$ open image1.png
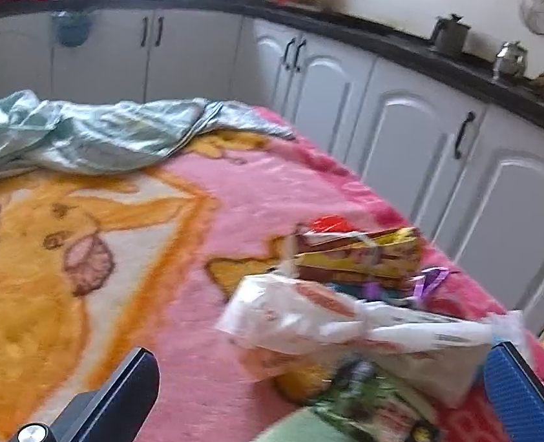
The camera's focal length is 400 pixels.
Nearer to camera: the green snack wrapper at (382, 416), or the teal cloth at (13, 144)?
the green snack wrapper
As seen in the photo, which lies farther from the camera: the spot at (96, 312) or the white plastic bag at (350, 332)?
the spot at (96, 312)
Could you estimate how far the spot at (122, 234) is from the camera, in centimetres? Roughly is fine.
37 centimeters
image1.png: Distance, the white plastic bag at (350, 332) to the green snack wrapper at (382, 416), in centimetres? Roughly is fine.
6 centimeters
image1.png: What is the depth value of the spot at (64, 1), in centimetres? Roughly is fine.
120 centimeters
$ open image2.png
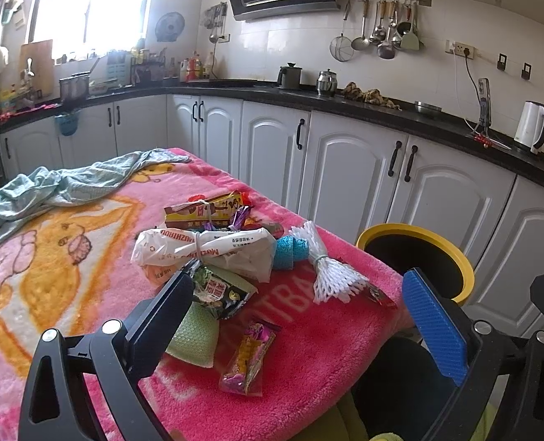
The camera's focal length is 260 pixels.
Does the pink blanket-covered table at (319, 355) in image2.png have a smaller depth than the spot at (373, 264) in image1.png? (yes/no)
yes
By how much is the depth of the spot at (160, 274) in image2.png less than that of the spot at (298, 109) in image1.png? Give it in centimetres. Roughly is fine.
115 centimeters
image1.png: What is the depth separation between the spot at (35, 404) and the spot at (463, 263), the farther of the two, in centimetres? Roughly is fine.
75 centimeters
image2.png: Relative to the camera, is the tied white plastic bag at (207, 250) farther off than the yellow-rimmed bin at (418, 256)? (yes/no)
no
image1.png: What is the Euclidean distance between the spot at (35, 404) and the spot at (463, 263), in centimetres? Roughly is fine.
99 centimeters
